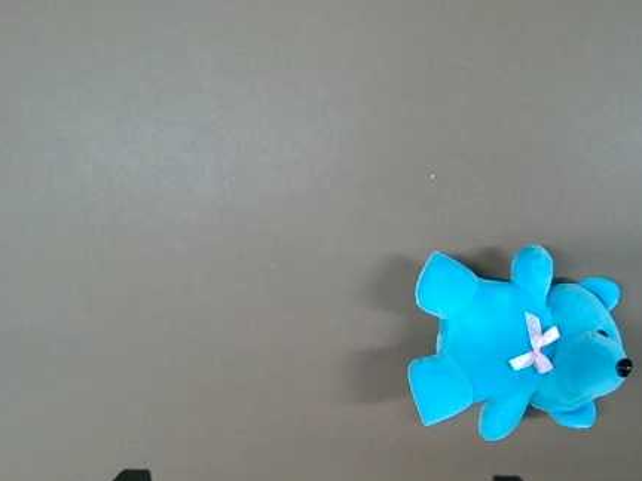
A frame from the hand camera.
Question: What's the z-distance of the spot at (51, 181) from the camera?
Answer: 564 mm

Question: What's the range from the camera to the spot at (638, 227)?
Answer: 509 mm

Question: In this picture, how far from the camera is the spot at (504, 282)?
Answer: 514 mm

